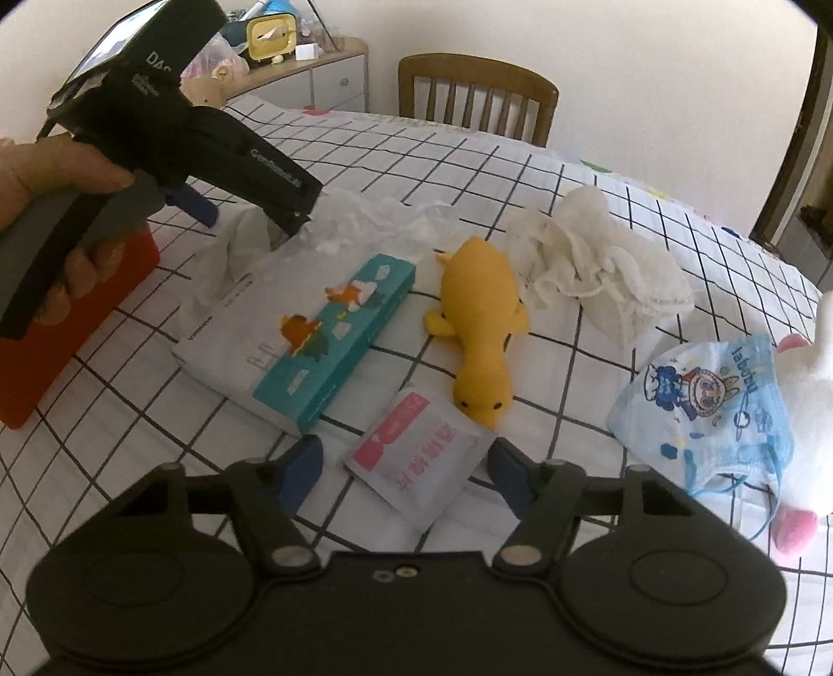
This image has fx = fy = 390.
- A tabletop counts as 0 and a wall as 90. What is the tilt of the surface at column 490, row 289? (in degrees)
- ~19 degrees
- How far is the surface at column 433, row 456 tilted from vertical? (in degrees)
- ~73 degrees
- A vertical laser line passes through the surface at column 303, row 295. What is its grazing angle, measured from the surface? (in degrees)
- ~89 degrees
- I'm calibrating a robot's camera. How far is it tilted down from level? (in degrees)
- ~49 degrees
